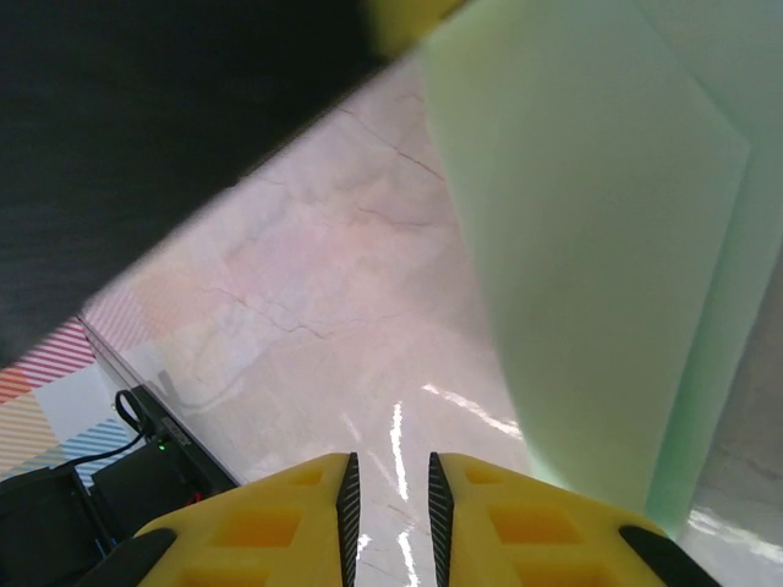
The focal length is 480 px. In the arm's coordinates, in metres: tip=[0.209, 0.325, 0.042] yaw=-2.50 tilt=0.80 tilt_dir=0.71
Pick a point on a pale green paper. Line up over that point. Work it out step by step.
Pale green paper: at (593, 164)
Where the gripper would land: (489, 398)
Error right in the image ~ 0.015 m
Error up in the image ~ 0.057 m
Image right, in the arm's axes = (cos(yaw), sin(yaw)) = (cos(-2.50), sin(-2.50)) = (-0.801, -0.598)
Image up, in the arm's axes = (-sin(yaw), cos(yaw)) = (0.598, -0.801)
Move = error right * image right + error up * image up = 0.015 * (-0.801, -0.598) + 0.057 * (0.598, -0.801) = (0.022, -0.055) m
Goal = tip + move = (0.209, 0.325) + (0.022, -0.055) = (0.231, 0.270) m
Length of the move = sqrt(0.022**2 + (-0.055)**2) = 0.059 m
Lined up before moving (within 0.02 m)? 0.059 >= 0.02, so no
